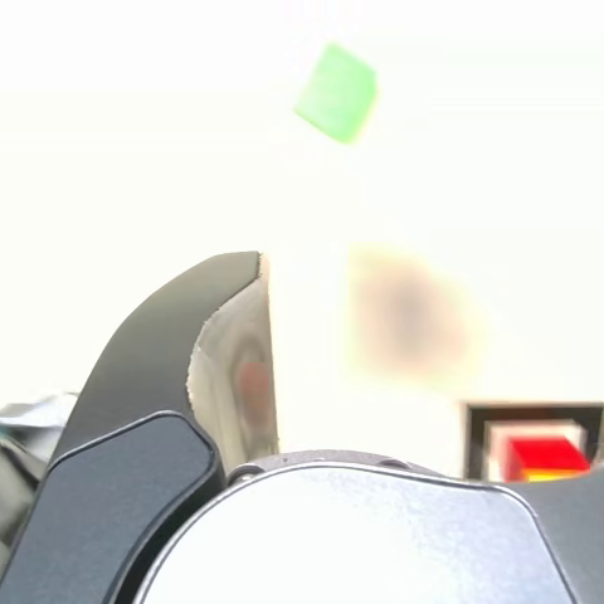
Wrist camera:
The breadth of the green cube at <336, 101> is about 1.6 inches.
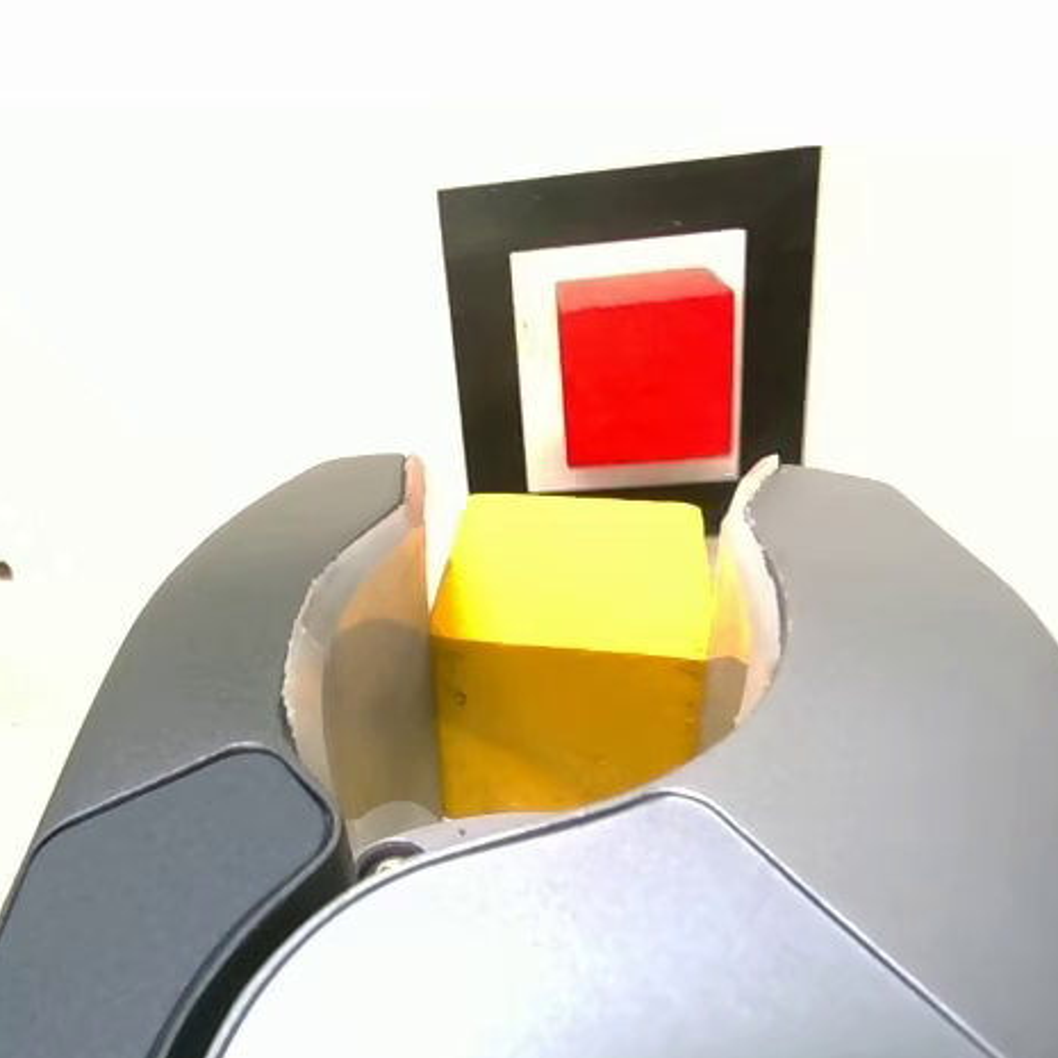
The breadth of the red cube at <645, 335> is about 1.6 inches.
